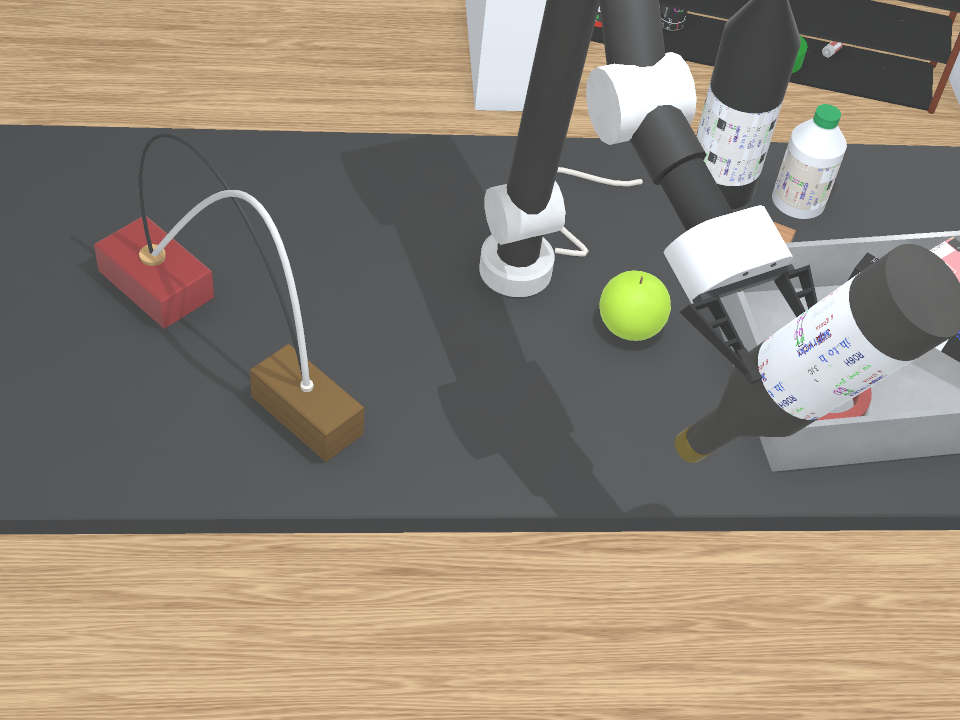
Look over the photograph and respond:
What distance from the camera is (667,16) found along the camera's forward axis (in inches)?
136.74

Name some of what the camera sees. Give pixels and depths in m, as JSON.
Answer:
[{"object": "bottle", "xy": [810, 165], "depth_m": 1.762}]

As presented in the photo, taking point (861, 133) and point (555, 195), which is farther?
point (861, 133)

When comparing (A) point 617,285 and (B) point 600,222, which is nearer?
(A) point 617,285

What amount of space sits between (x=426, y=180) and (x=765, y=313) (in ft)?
1.451

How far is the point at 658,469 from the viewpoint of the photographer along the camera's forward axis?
1.559 m

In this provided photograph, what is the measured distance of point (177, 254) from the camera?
163.6 centimetres

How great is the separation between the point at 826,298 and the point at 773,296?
0.620m

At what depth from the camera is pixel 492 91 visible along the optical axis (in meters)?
3.227

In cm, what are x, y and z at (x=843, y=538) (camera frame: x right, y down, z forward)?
(64.3, 31.6, 261.1)

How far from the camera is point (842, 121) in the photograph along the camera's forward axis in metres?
3.351

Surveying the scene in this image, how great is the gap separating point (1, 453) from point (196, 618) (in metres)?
0.957

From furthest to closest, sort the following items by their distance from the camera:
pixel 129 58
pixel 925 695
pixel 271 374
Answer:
pixel 129 58
pixel 925 695
pixel 271 374

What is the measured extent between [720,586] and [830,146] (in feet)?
3.302

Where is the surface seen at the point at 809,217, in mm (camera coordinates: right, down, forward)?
(408, -176, 1826)

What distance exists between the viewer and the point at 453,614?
96.32 inches

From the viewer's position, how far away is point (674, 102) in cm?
121.6

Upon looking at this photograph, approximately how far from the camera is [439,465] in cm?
153.9
